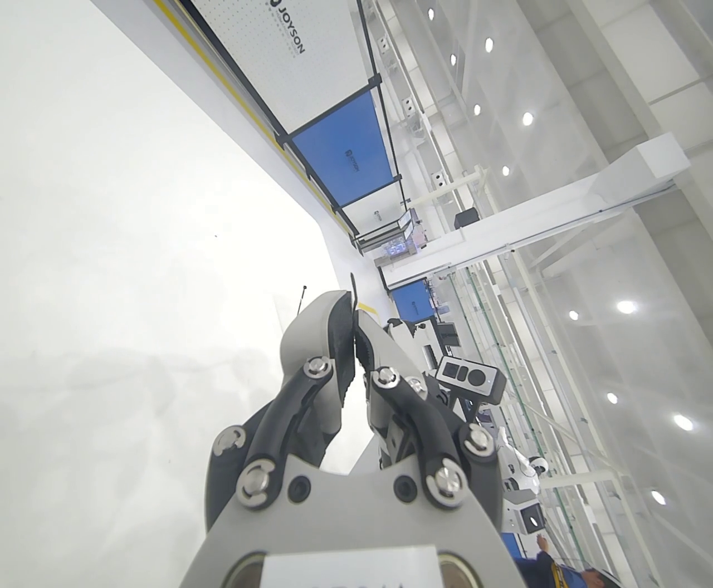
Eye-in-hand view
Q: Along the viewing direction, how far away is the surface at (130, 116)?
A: 24.2 centimetres.
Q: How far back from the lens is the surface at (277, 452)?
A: 7.0 centimetres.
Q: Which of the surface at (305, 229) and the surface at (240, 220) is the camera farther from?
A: The surface at (305, 229).
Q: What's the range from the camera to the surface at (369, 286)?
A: 368.2 centimetres.
